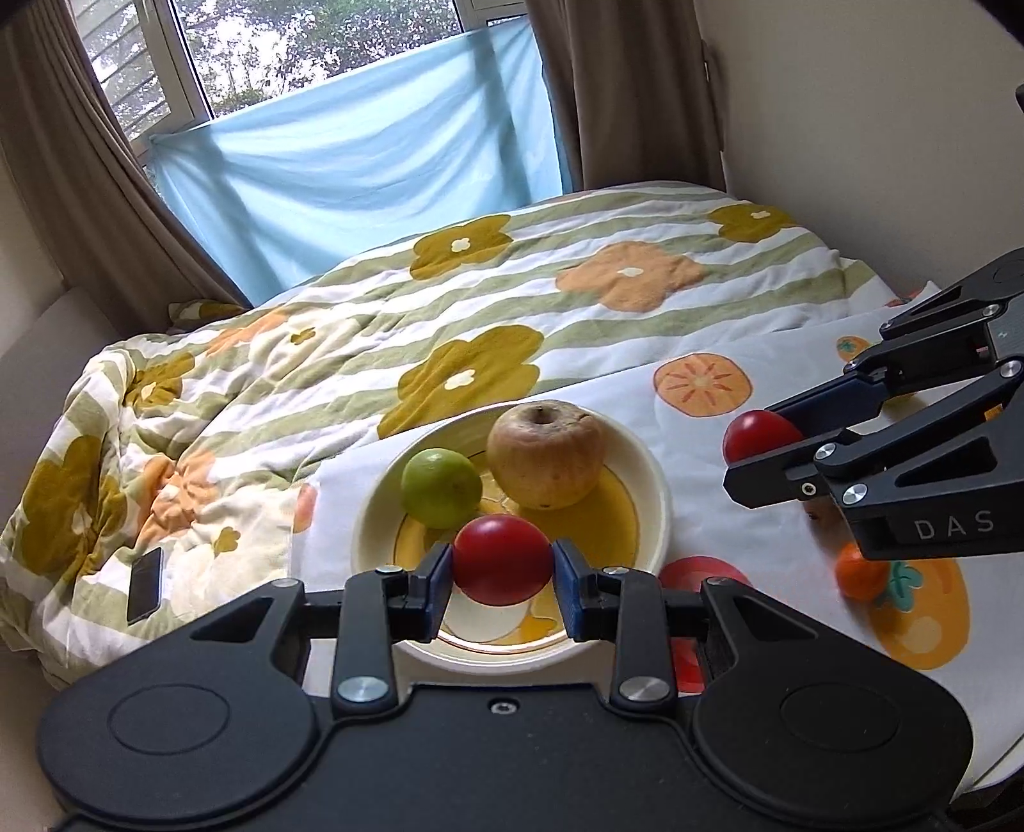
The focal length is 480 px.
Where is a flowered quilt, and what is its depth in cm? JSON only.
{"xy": [186, 443], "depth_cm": 84.6}
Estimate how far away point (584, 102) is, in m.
1.126
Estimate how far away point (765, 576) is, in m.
0.246
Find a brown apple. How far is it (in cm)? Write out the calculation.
Location: (545, 448)
Edge pixels: (487, 454), (605, 454)
Size in the image = 605 - 487 = 118 px
Actual size: about 7.1 cm
Distance from the camera = focal length * actual size / size in the image = 480 * 7.1 / 118 = 28.9 cm
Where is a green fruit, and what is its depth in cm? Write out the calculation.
Location: (442, 486)
Edge pixels: (400, 488), (482, 488)
Size in the image = 482 - 400 = 82 px
Actual size: about 5.2 cm
Distance from the camera = focal length * actual size / size in the image = 480 * 5.2 / 82 = 30.4 cm
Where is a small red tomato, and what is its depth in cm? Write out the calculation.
Location: (503, 561)
Edge pixels: (503, 514), (503, 605)
Size in the image = 605 - 514 = 91 px
Actual size: about 2.8 cm
Distance from the camera = focal length * actual size / size in the image = 480 * 2.8 / 91 = 14.8 cm
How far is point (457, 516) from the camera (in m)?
0.302
